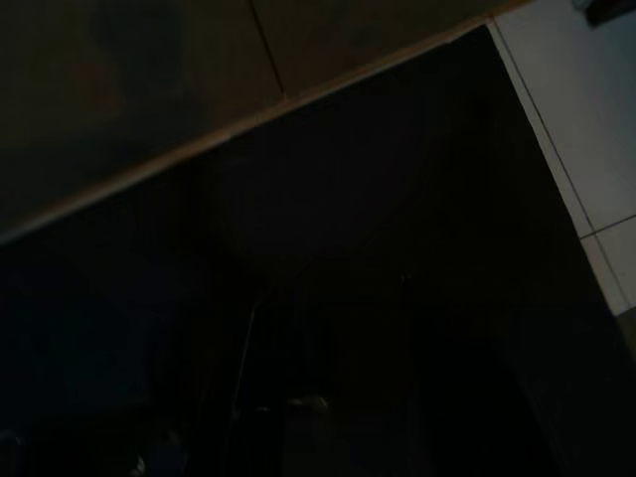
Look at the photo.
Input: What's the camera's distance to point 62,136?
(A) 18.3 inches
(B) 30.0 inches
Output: (A) 18.3 inches
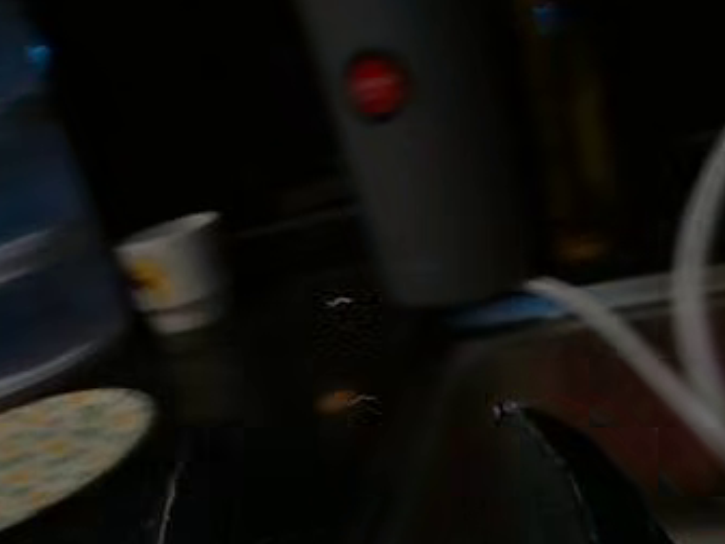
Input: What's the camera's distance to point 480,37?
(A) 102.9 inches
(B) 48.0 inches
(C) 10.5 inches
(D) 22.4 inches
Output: (D) 22.4 inches
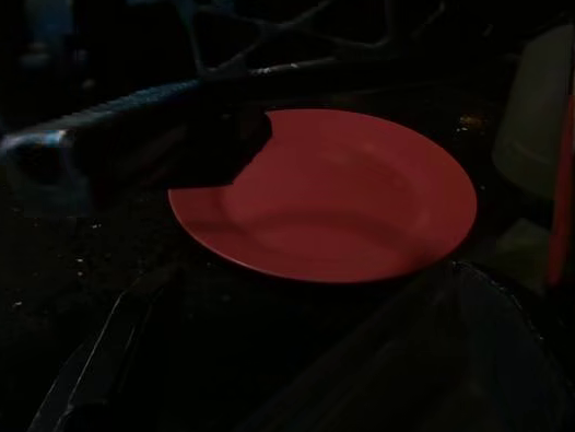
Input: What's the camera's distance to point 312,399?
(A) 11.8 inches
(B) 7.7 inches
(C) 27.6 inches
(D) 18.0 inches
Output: (B) 7.7 inches
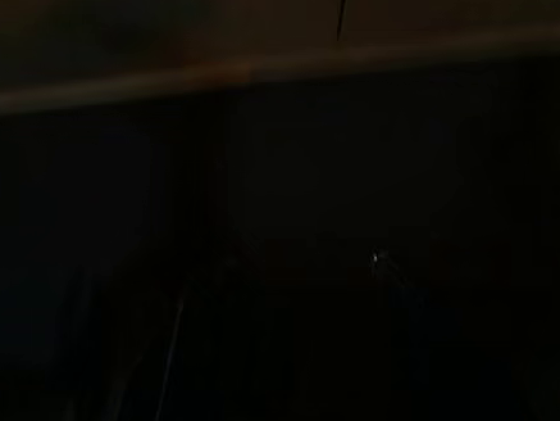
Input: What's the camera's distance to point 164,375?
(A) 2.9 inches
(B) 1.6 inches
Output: (A) 2.9 inches
